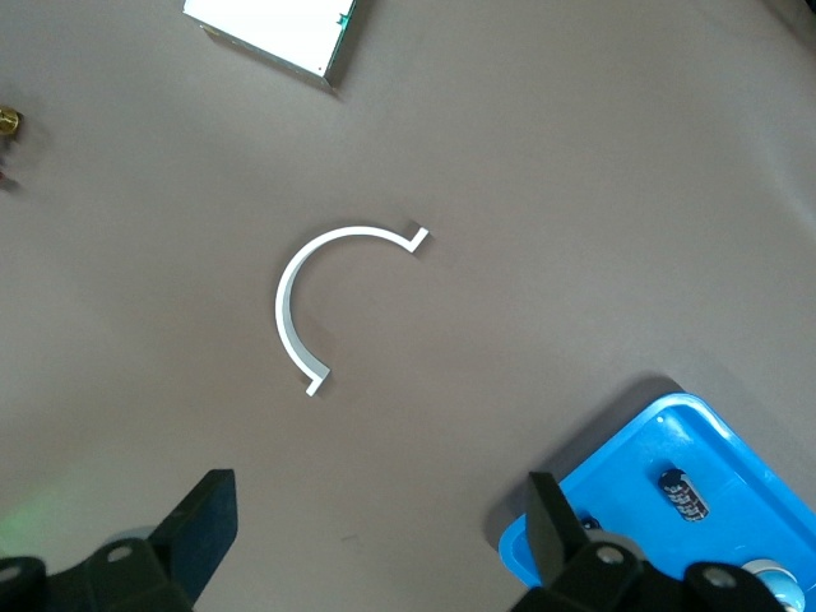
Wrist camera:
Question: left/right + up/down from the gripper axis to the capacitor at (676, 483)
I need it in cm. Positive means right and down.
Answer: (27.8, 14.2)

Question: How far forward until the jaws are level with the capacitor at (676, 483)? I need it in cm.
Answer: 32.3

